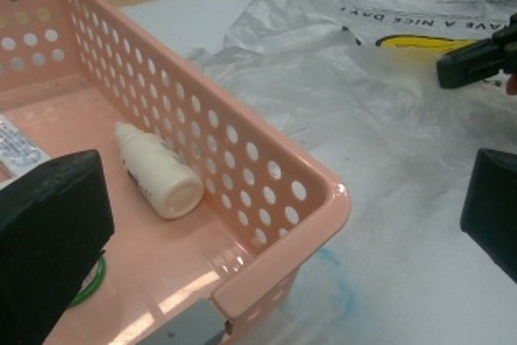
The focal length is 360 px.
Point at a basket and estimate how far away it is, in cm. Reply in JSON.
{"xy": [54, 59], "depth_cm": 28.8}
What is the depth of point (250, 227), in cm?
19.1
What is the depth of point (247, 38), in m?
0.385
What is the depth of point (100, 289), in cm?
18.0
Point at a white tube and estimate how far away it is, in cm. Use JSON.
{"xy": [2, 140], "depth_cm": 22.0}
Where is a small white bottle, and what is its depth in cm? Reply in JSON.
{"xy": [168, 183], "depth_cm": 19.4}
